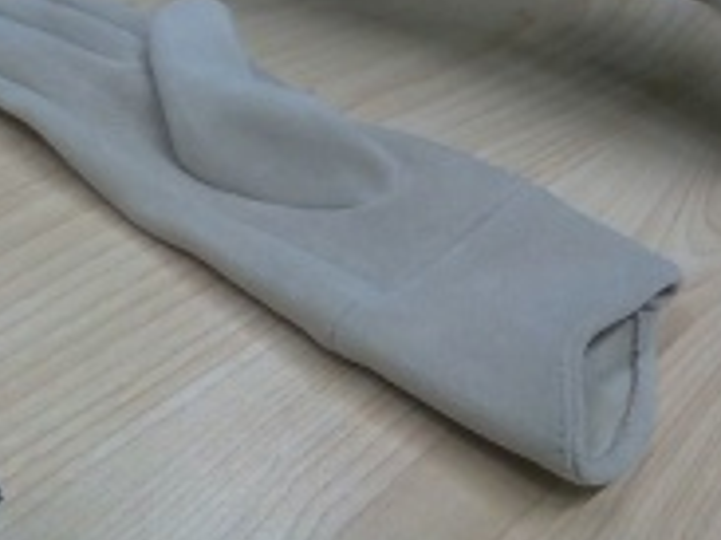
depth of the point at 128,388
The camera is 17.1 cm from the point at 128,388.
distance from camera to the point at 569,234?
I'd say 22.1 cm.
What depth does the camera see the point at 49,502 at?
The point at 49,502 sits about 14.7 cm away.
Depth of the point at 679,132 from the viewer?
Maybe 29.9 cm.
At what distance from the camera does the point at 494,407 appear?
The camera is 17.1 cm from the point at 494,407.
